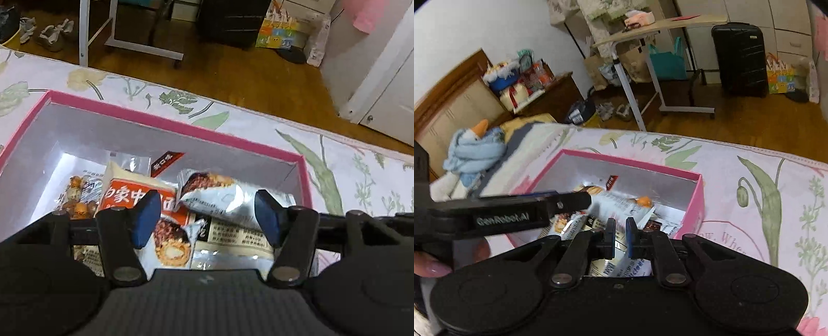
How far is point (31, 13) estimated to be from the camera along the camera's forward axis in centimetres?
112.9

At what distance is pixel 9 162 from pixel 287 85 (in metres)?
1.412

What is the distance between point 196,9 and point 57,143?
146.5cm

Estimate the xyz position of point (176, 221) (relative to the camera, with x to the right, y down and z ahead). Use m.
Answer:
(-0.021, 0.037, 0.186)

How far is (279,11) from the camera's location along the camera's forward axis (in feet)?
4.683

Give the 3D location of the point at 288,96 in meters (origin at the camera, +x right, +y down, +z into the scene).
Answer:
(0.422, -0.359, 1.318)

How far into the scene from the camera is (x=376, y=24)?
3.367 ft

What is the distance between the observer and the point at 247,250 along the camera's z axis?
7.88 inches

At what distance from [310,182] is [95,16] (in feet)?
4.163

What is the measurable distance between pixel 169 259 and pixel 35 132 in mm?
192

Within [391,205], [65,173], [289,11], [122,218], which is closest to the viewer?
[122,218]

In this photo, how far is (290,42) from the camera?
5.112ft

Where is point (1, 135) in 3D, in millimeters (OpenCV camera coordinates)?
(-302, -36, 311)

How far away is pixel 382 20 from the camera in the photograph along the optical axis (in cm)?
97.9

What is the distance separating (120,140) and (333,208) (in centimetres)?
32.0

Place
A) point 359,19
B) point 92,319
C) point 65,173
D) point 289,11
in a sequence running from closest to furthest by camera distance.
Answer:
point 92,319 → point 65,173 → point 359,19 → point 289,11

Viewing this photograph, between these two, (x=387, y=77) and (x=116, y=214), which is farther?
(x=387, y=77)

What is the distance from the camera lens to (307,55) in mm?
1589

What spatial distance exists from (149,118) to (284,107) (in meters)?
1.110

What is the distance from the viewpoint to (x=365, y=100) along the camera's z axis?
4.016 ft

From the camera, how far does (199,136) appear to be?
0.892 feet

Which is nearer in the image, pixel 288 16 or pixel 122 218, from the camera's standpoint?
pixel 122 218

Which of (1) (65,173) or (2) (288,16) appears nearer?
(1) (65,173)
